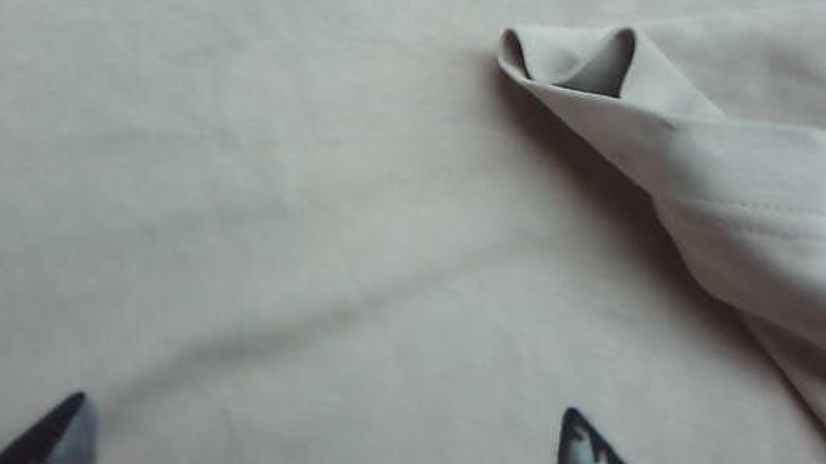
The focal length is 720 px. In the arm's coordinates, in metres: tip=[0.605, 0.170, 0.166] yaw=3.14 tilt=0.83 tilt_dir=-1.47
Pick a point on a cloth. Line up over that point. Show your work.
Cloth: pixel (220, 179)
Where the gripper would land: (409, 379)
Offset right in the image ≈ -0.056 m
Offset up in the image ≈ 0.055 m
Image right, in the arm's axes = (cos(yaw), sin(yaw)) = (cos(3.14), sin(3.14)) = (-1.000, 0.002)
Image up, in the arm's axes = (-sin(yaw), cos(yaw)) = (-0.002, -1.000)
Move = offset right × image right + offset up × image up = -0.056 × (-1.000, 0.002) + 0.055 × (-0.002, -1.000) = (0.056, -0.055) m
New position = tip + move = (0.605, 0.170) + (0.056, -0.055) = (0.661, 0.115) m
Length of the move = √(0.056² + (-0.055)²) = 0.078 m
Already lined up (within 0.02 m)? 0.078 ≥ 0.02, so no
